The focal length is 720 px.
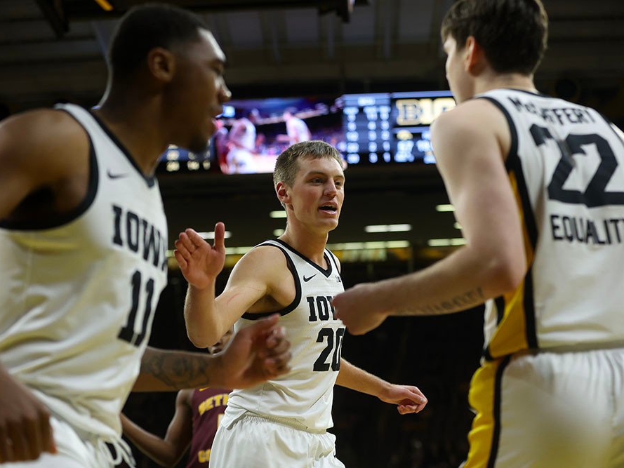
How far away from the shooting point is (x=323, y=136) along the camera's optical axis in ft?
35.9

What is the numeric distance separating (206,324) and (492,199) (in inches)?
64.8

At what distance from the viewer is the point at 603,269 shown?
2.33 metres

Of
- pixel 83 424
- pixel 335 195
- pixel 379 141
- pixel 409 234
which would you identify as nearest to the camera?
pixel 83 424

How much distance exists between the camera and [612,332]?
228 centimetres

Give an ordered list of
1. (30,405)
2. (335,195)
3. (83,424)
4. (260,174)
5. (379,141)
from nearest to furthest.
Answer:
(30,405) → (83,424) → (335,195) → (379,141) → (260,174)

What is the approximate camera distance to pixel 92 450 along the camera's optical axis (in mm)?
2127

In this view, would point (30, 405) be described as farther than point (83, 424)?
No

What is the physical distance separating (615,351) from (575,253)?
1.10 feet

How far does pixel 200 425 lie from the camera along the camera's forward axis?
5.14 meters

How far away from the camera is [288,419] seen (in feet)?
12.3

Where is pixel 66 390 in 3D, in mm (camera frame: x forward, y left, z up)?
(2020, 682, -434)

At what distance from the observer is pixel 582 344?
2271 mm

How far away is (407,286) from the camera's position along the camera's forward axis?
224 cm

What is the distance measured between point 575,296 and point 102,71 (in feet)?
37.4

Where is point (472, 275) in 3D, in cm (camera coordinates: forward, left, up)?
(211, -47, -12)

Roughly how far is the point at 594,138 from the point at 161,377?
170 cm

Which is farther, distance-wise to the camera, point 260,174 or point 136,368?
point 260,174

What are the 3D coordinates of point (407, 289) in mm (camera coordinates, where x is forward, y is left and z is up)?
(2241, -296, -172)

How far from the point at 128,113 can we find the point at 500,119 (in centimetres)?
120

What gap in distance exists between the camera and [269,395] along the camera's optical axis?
3784mm

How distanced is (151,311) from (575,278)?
4.45 ft

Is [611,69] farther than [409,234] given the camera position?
No
